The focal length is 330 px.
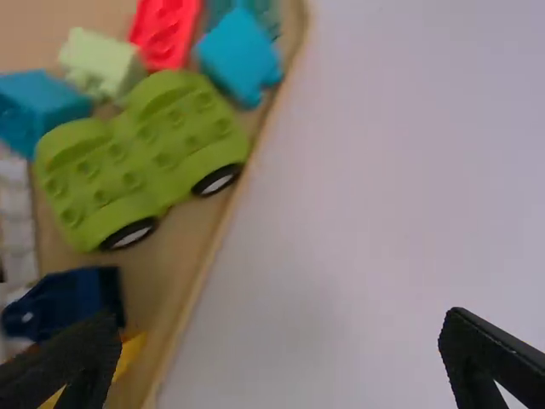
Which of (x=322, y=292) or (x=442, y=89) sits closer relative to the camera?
(x=322, y=292)

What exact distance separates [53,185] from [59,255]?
4.2 cm

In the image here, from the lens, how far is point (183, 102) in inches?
6.20

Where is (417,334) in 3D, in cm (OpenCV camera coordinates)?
(7.4, 6.8, 17.7)

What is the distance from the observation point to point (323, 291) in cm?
17.8

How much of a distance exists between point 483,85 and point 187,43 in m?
0.174

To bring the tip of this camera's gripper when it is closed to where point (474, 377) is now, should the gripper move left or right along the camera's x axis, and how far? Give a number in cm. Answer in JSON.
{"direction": "right", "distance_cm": 4.8}

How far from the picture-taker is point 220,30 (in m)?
0.164

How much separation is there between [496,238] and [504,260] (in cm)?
1.3

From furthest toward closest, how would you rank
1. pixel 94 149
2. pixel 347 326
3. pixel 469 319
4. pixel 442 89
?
1. pixel 442 89
2. pixel 347 326
3. pixel 94 149
4. pixel 469 319

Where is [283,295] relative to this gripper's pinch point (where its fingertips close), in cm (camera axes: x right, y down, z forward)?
(0.2, 1.2, 8.2)

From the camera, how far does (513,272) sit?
0.602 feet

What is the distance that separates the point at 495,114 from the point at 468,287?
0.104 metres

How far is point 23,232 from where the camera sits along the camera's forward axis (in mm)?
161

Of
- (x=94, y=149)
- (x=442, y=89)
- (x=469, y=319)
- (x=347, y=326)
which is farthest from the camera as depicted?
(x=442, y=89)

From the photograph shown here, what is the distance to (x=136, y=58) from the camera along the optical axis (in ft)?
0.523

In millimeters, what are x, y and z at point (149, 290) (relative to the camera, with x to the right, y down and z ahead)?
(-67, 42, 169)

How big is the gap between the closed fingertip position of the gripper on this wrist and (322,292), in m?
0.086

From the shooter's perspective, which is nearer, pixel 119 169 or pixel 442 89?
pixel 119 169

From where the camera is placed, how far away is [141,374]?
0.163 metres

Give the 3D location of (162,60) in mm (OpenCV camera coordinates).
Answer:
(-61, -77, 172)

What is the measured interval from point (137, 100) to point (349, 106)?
115 millimetres

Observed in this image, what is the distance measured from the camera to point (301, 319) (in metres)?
0.175

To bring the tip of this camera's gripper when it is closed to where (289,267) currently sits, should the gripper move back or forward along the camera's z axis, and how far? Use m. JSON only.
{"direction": "forward", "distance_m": 0.084}

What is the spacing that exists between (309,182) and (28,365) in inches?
5.73

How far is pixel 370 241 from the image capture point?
0.599ft

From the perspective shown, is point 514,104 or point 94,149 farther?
point 514,104
